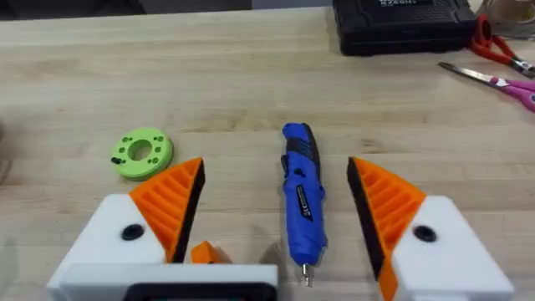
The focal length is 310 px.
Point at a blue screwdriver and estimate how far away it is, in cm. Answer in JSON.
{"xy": [303, 188], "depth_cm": 40.1}
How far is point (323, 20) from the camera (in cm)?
62.7
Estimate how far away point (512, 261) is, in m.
0.379
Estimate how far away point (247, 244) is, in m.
0.411
